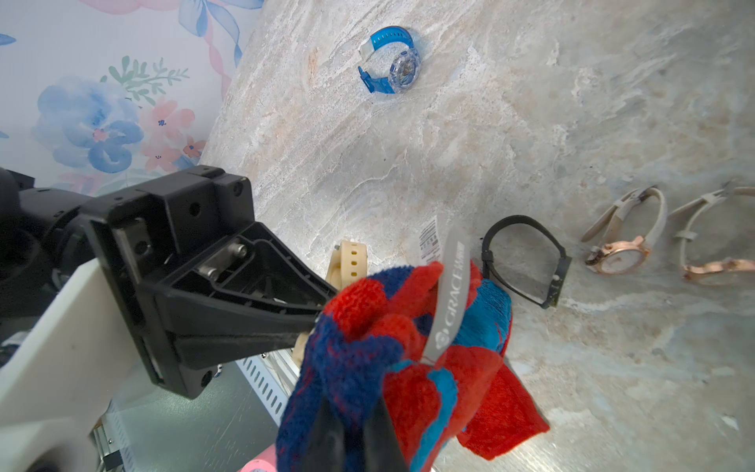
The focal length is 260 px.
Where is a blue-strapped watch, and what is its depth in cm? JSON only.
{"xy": [405, 67], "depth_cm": 30.2}
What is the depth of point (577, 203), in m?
0.23
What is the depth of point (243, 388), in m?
0.40
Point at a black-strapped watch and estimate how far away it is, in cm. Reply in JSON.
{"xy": [512, 220], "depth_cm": 25.0}
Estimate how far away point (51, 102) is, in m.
0.41
